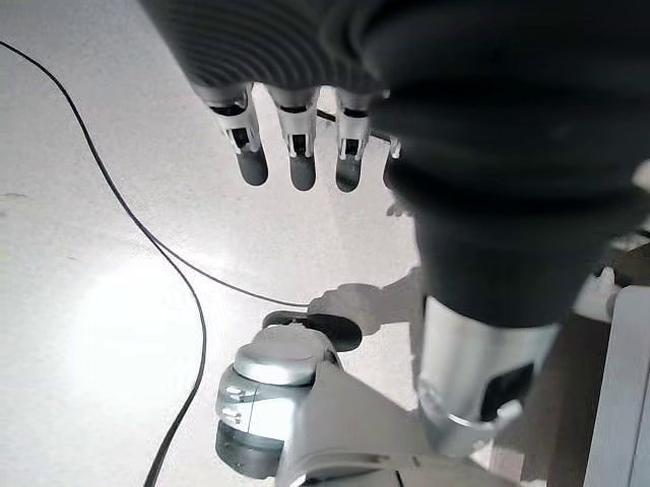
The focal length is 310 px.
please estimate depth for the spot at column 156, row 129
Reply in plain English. The camera sees the spot at column 156, row 129 at a depth of 63.5 cm.
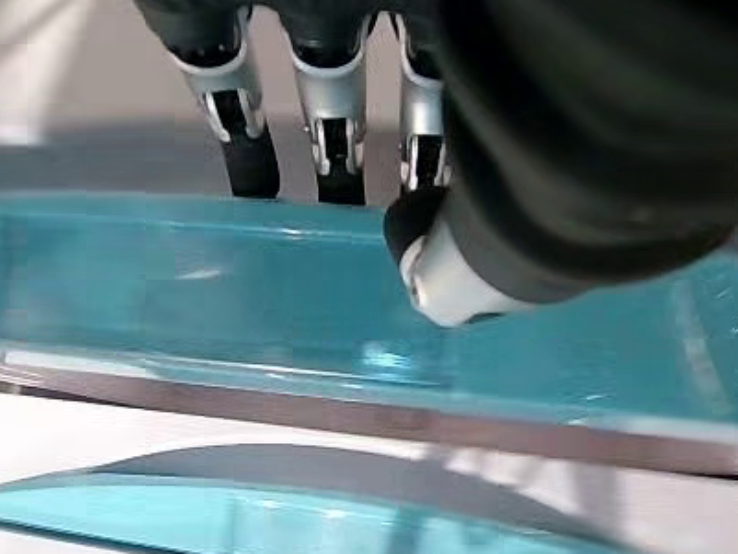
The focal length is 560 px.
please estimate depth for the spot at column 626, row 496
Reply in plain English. The camera sees the spot at column 626, row 496 at a depth of 21.5 cm.
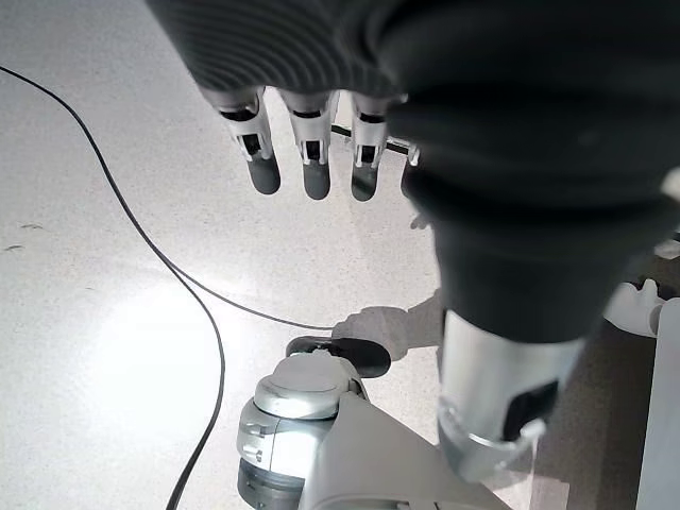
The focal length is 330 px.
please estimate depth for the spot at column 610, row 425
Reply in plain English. The camera sees the spot at column 610, row 425 at a depth of 64.9 cm.
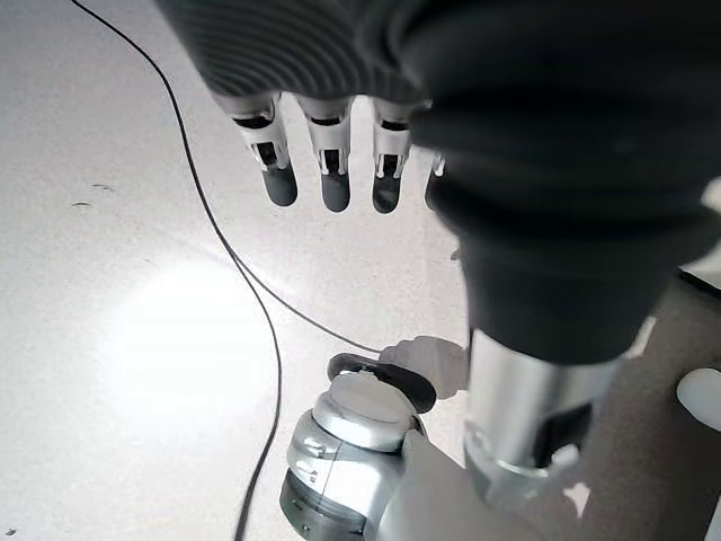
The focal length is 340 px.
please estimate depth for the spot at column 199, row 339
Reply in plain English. The camera sees the spot at column 199, row 339 at a depth of 63.1 cm.
